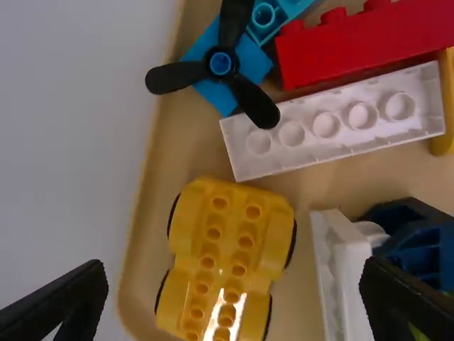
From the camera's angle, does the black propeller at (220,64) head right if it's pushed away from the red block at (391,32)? no
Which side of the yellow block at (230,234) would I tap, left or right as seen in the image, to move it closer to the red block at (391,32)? left
